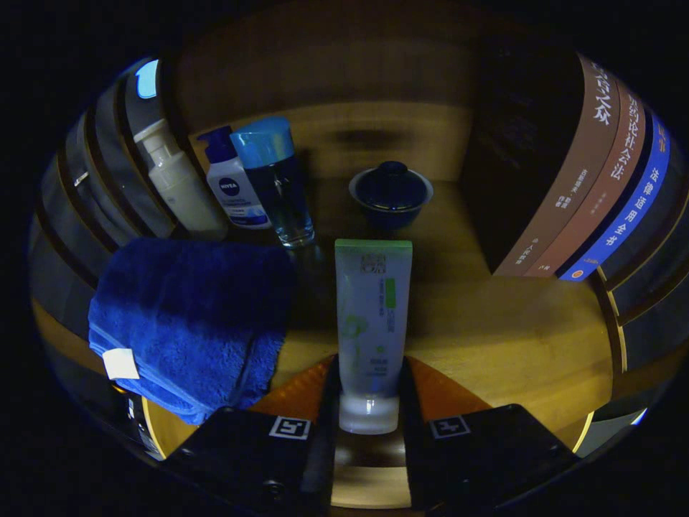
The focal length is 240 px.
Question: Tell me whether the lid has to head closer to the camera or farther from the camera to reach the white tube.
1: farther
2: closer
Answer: 2

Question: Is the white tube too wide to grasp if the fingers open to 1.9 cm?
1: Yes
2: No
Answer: 1

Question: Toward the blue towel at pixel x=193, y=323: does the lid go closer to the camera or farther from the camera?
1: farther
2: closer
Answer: 2

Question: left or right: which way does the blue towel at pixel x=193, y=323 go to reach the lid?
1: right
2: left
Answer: 1

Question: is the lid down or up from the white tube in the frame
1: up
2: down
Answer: 1

